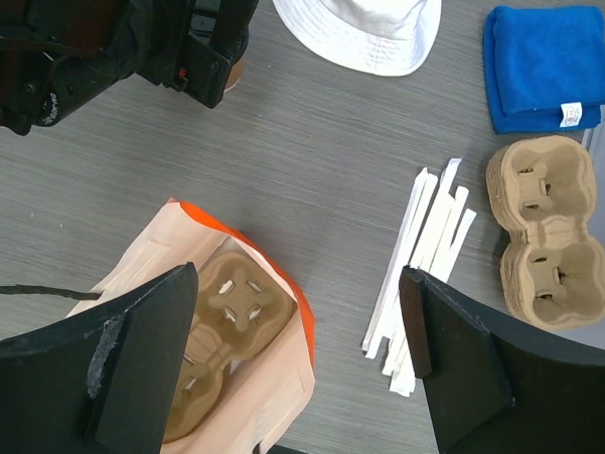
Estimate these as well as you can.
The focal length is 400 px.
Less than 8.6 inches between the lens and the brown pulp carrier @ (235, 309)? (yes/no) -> no
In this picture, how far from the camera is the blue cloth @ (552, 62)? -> Looks like 19.2 inches.
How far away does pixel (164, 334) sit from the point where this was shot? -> Looks like 4.6 inches.
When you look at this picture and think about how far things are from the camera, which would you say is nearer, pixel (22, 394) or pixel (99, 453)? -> The nearer one is pixel (22, 394).
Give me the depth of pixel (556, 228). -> About 16.9 inches from the camera.
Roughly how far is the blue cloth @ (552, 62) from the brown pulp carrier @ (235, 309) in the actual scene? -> approx 19.6 inches
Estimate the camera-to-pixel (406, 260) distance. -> 19.1 inches, roughly.
